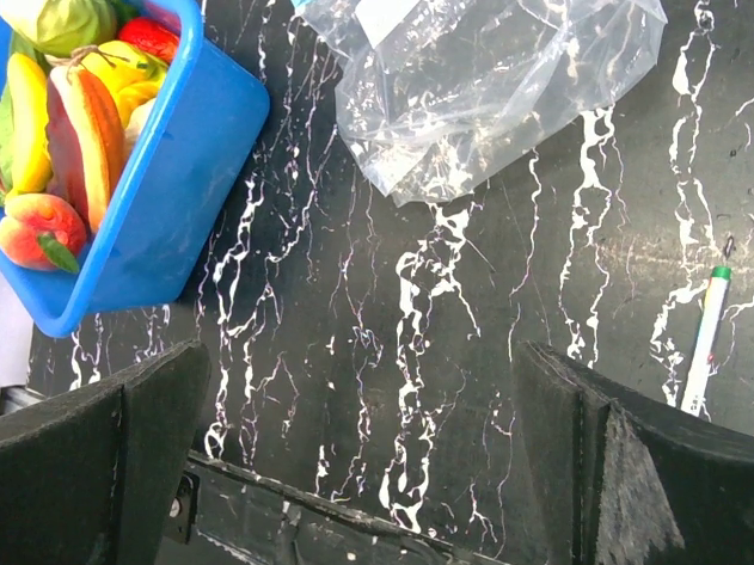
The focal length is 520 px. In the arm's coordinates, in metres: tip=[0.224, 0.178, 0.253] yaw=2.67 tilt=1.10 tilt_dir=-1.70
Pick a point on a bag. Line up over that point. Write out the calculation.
Bag: at (477, 72)
Going straight down, the gripper lands at: (560, 351)
Offset right in the image ≈ -0.052 m
Offset up in the image ≈ 0.214 m
Image right, in the arm's axes = (cos(yaw), sin(yaw)) = (cos(2.67), sin(2.67)) = (-0.891, 0.454)
Image up, in the arm's axes = (-sin(yaw), cos(yaw)) = (-0.454, -0.891)
Move = offset right * image right + offset up * image up = -0.052 * (-0.891, 0.454) + 0.214 * (-0.454, -0.891) = (-0.051, -0.214) m
Target = tip + move = (0.224, 0.178) + (-0.051, -0.214) = (0.173, -0.036) m
Distance to move = sqrt((-0.051)^2 + (-0.214)^2) = 0.220 m
Lined up to begin with (within 0.02 m)? 0.220 >= 0.02, so no
